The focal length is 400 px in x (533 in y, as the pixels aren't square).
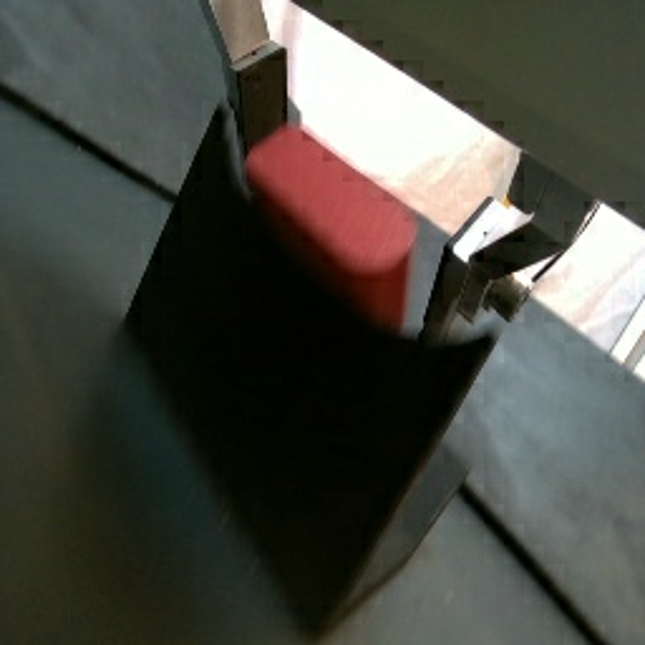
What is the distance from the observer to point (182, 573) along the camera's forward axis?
0.09m

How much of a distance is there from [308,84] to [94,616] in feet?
2.50

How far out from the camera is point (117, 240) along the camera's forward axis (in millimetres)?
219

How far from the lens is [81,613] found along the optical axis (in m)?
0.07

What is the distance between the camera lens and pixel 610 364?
36.8cm

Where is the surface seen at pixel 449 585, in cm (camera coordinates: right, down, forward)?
(6.0, 8.8, 17.6)

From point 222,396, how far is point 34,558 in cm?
6.4

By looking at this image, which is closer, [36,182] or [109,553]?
[109,553]

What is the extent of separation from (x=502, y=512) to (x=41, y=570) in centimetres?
29.2

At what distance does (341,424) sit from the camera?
0.353 feet

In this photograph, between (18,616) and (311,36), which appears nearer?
(18,616)

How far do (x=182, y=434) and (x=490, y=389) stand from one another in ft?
0.96

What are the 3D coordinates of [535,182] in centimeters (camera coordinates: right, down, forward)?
(4.6, -2.3, 8.2)

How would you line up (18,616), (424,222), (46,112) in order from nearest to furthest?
(18,616)
(46,112)
(424,222)

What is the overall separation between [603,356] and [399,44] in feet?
1.32

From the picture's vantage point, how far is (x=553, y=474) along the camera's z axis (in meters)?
0.30

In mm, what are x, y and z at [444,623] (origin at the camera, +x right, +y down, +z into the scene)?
(49, 85, 149)

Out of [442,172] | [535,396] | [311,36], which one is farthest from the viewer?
[311,36]

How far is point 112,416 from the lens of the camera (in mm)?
113

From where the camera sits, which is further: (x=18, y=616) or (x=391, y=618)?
(x=391, y=618)

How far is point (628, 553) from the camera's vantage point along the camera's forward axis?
273 millimetres

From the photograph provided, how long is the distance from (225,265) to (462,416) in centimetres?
25.5

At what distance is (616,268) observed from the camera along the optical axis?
46.4cm
